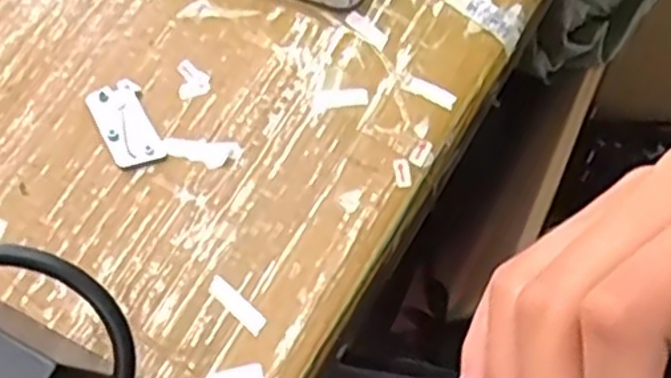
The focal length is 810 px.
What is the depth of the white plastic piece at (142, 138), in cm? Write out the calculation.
Endpoints: (89, 93), (217, 169)
True span ~ 5.2 cm
Span in the image = sqrt((217 - 89)**2 + (169 - 93)**2) = 149 px
Distance = focal length * true span / span in the image = 810 * 5.2 / 149 = 28.3 cm
